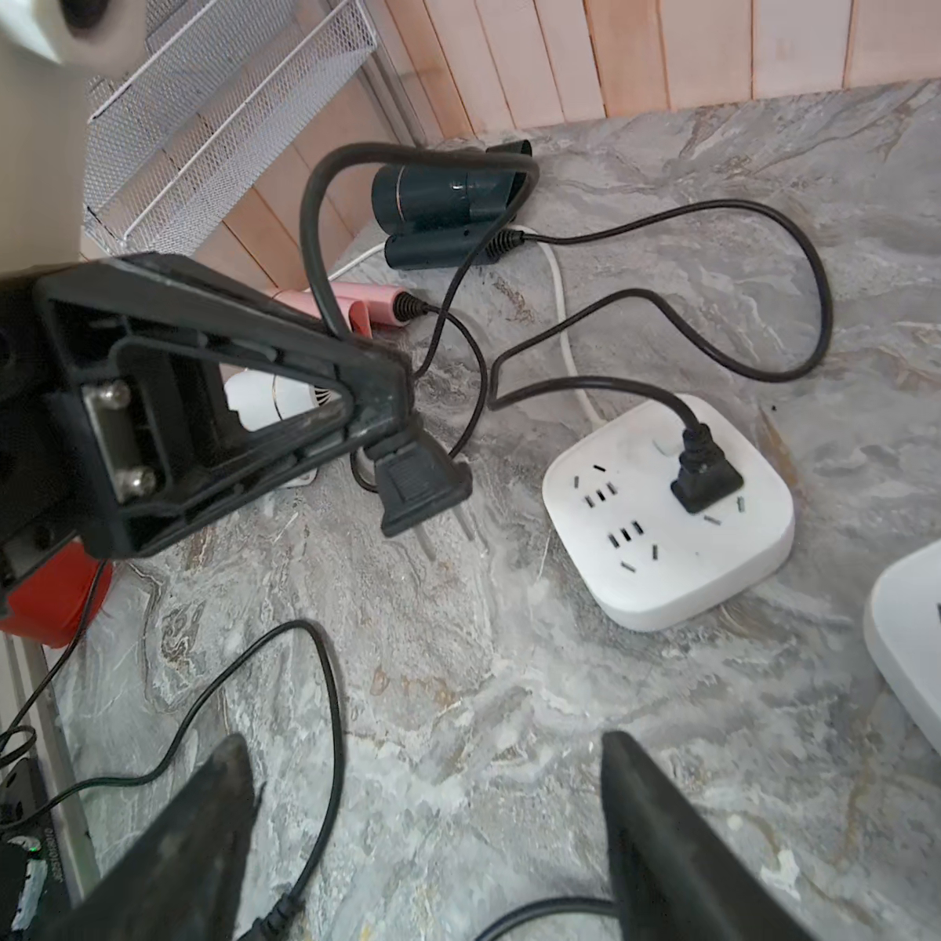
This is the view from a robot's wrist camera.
TCP to the white power strip along tool axis = 152 mm
the white power strip left-right relation to gripper = Right
